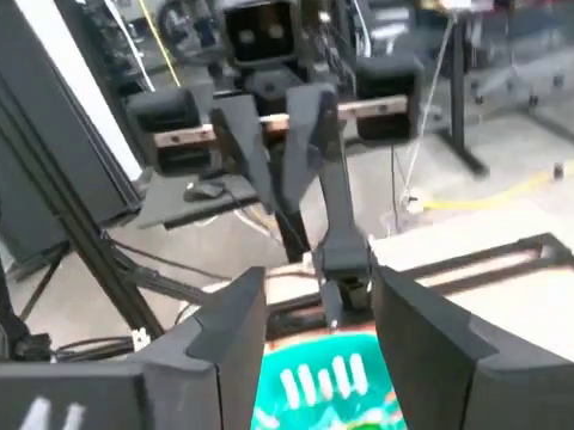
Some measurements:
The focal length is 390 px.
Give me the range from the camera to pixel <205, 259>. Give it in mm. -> About 2367 mm.
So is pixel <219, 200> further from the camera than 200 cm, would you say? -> no
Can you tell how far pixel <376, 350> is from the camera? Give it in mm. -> It's roughly 543 mm from the lens.
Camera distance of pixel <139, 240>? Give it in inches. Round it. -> The depth is 109 in.
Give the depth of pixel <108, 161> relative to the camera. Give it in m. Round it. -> Roughly 3.14 m from the viewpoint.
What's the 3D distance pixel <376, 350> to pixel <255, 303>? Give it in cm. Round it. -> That's roughly 51 cm.
